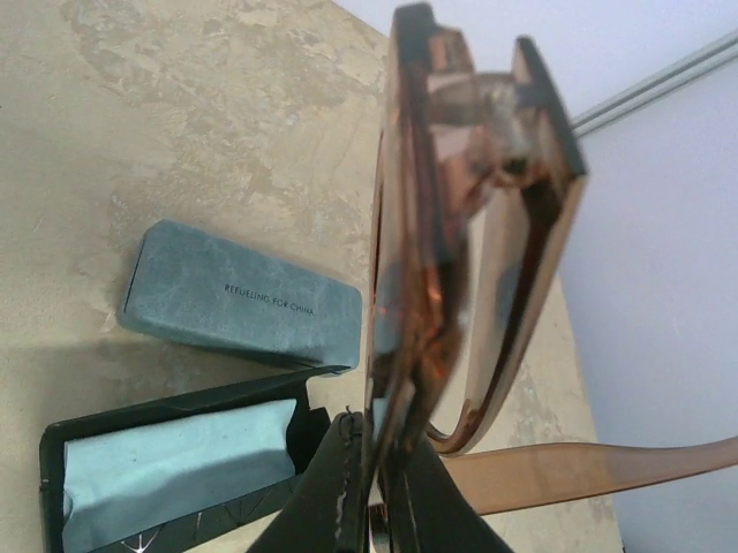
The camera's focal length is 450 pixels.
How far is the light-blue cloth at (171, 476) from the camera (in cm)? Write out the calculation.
True size ≈ 12.4 cm
Opposite edges: (64, 499), (286, 453)
Size in pixels = √((286 - 64)² + (499 - 453)²) = 227 px
Depth = focal length × true size / size in pixels = 450 × 12.4 / 227 = 24.6 cm
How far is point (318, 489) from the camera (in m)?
0.063
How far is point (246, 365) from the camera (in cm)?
31.0
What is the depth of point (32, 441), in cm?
22.2
